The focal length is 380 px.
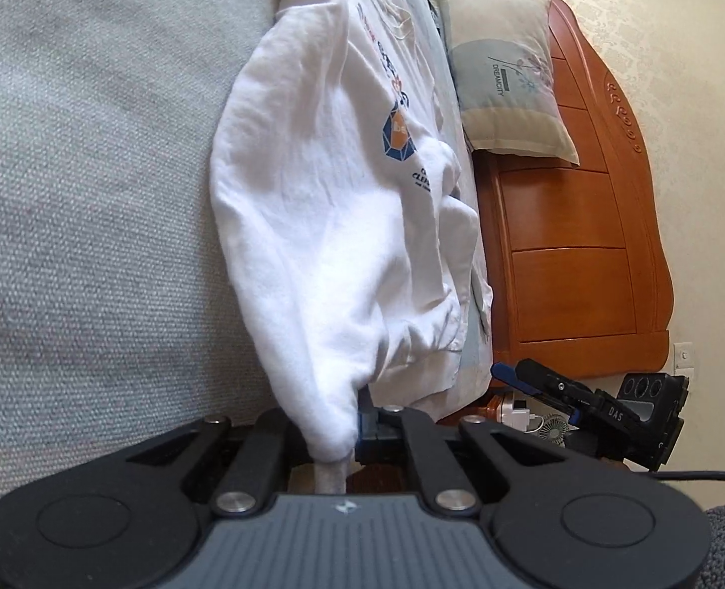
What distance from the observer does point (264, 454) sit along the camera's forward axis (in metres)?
0.07

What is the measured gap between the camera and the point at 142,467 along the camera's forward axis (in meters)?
0.06

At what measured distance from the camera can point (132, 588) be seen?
0.106ft

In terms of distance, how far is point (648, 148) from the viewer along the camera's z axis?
0.99 meters

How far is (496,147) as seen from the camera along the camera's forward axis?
940 mm

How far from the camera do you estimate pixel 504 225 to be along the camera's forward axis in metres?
1.01

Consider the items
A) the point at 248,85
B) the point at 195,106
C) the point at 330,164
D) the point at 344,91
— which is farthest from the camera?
the point at 344,91

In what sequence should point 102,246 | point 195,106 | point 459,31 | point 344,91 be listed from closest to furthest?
point 102,246 < point 195,106 < point 344,91 < point 459,31

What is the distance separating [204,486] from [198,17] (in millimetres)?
134

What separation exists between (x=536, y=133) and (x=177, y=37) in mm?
1036

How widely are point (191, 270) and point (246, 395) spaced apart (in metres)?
0.05

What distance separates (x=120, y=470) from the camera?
2.28 inches

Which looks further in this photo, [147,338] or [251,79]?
[251,79]

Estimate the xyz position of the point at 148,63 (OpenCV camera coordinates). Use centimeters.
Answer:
(-5.6, -6.2, 7.3)

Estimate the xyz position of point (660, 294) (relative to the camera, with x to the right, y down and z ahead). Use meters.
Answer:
(0.922, -0.006, 0.884)

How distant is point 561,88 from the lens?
1055 millimetres

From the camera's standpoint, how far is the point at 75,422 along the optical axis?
2.38 inches

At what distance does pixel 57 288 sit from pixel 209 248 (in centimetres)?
5.0

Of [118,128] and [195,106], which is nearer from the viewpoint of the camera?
[118,128]

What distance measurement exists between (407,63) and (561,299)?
80.7cm

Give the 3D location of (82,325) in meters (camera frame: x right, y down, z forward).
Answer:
(-0.059, 0.006, 0.063)

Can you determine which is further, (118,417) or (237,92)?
(237,92)

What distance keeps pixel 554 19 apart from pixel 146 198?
1786 mm
